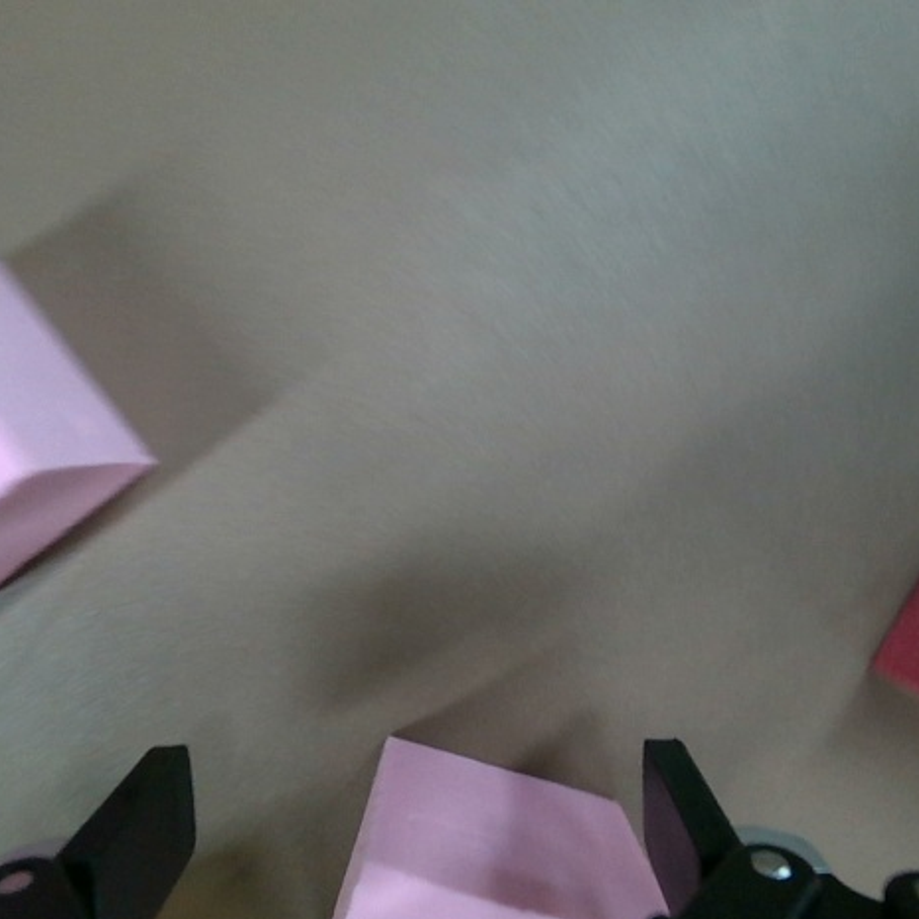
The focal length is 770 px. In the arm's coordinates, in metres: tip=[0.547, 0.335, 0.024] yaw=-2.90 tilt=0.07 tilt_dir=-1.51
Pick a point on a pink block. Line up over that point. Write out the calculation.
Pink block: at (495, 852)
Where the gripper would land: (423, 709)
Offset right in the image ≈ 0.015 m
Offset up in the image ≈ -0.015 m
Image right, in the arm's axes = (cos(yaw), sin(yaw)) = (cos(-2.90), sin(-2.90)) = (-0.971, -0.239)
Image up, in the arm's axes = (-sin(yaw), cos(yaw)) = (0.239, -0.971)
Move = offset right × image right + offset up × image up = 0.015 × (-0.971, -0.239) + (-0.015) × (0.239, -0.971) = (-0.018, 0.011) m
Goal = tip + move = (0.547, 0.335) + (-0.018, 0.011) = (0.529, 0.346) m
Length of the move = √((-0.018)² + 0.011²) = 0.021 m
Lined up before the move (within 0.02 m)? 0.021 ≥ 0.02, so no
